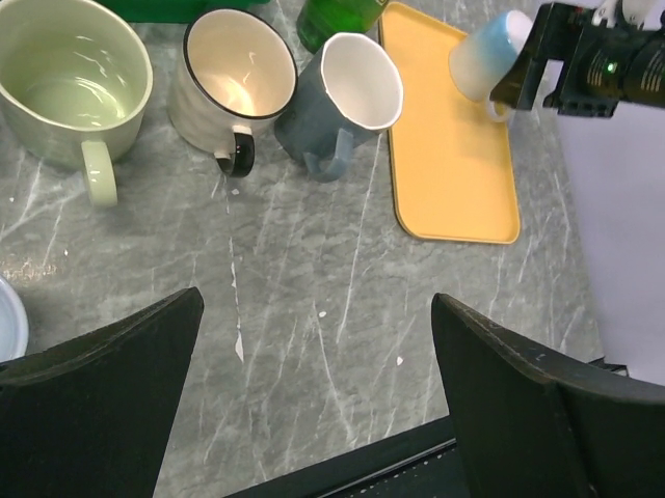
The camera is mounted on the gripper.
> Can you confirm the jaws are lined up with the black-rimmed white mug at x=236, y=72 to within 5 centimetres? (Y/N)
N
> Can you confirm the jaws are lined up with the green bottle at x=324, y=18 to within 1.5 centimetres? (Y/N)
N
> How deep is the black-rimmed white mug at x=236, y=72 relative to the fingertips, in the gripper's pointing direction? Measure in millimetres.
roughly 275 millimetres
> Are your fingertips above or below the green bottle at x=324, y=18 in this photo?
below
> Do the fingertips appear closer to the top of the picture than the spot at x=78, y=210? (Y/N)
N
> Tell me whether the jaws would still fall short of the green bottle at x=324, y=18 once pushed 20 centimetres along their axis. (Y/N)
Y
